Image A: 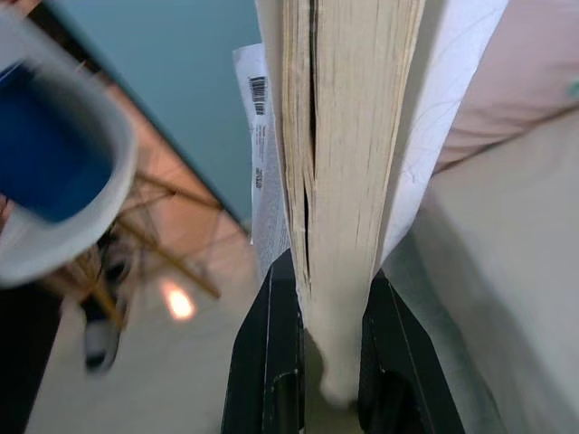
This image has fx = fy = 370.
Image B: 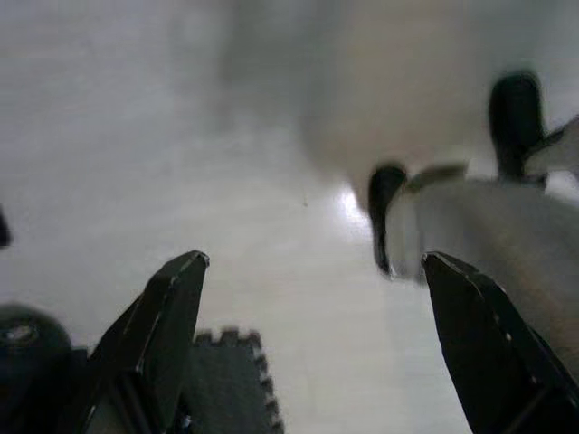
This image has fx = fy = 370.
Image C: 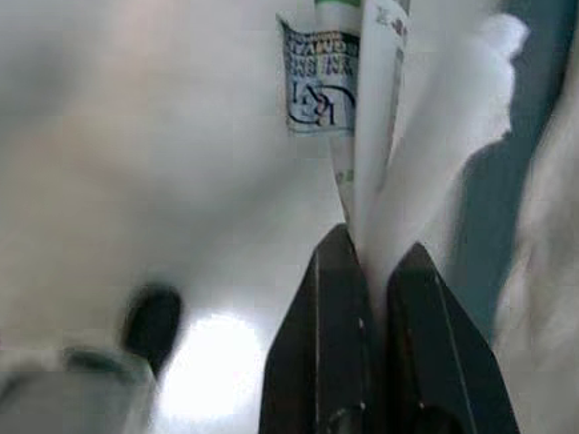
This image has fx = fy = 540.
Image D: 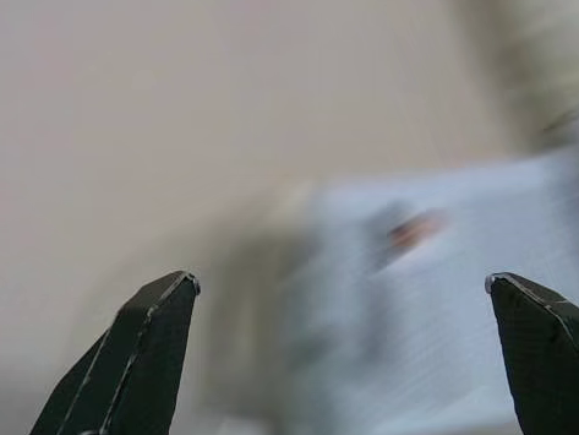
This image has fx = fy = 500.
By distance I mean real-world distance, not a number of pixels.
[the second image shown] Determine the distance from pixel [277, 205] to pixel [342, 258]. roughly 142 mm
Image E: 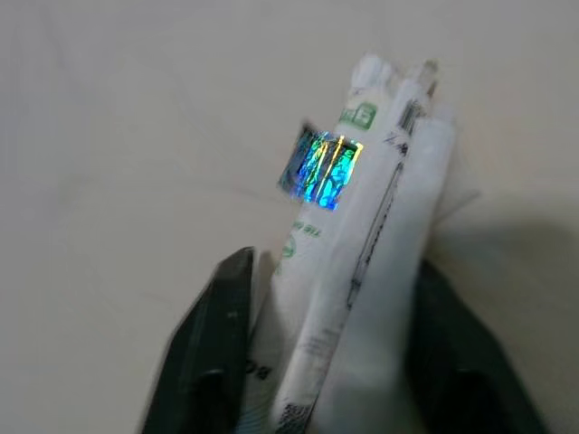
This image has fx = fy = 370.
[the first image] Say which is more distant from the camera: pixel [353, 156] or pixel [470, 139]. pixel [470, 139]
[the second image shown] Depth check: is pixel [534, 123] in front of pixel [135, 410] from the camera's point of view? no
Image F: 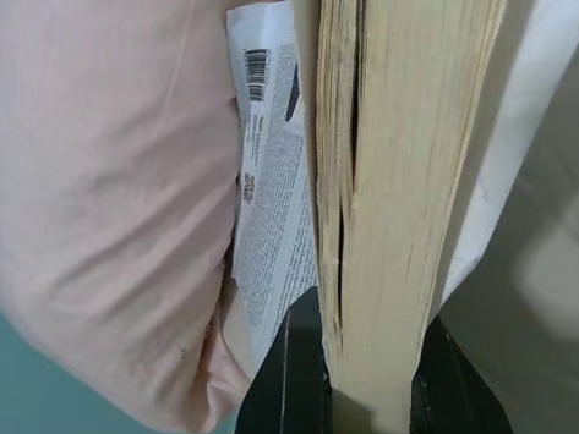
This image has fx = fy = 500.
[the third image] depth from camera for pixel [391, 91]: roughly 89 mm
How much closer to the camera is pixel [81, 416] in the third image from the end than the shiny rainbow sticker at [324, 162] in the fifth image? 27 mm
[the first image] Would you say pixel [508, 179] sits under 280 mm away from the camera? no
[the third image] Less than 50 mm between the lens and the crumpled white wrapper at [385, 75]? no
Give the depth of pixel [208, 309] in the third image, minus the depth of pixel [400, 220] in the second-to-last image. 583 mm
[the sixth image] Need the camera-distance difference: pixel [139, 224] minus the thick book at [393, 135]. roughly 196 mm
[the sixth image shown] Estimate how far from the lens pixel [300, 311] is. roughly 85 mm
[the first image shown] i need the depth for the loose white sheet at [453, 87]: roughly 63 mm
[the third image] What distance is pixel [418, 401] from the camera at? roughly 66 mm
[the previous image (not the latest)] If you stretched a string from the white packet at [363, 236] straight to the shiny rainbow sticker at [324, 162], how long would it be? roughly 22 mm
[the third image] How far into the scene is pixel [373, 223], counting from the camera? roughly 82 mm
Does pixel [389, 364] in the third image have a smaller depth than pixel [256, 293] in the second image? yes
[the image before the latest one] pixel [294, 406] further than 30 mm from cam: yes
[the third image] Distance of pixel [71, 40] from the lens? roughly 810 mm
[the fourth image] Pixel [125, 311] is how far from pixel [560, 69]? roughly 247 mm
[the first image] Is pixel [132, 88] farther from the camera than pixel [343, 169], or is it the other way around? pixel [132, 88]
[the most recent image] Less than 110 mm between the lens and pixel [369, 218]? yes
